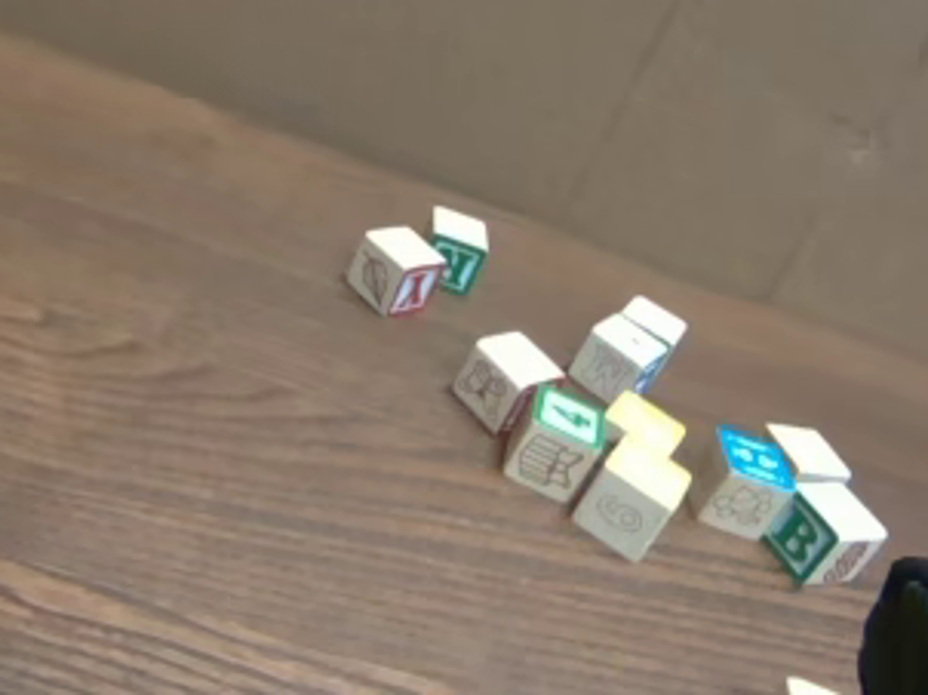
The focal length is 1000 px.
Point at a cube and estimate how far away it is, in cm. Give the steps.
Location: (825, 539)
Endpoints: (788, 571), (858, 501)
Size in pixels = sqrt((858 - 788)^2 + (571 - 501)^2) = 99 px
True size: about 4.1 cm
Depth = focal length * true size / size in pixels = 1000 * 4.1 / 99 = 41.4 cm
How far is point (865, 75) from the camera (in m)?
0.586
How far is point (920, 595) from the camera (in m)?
0.085
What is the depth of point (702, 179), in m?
0.627
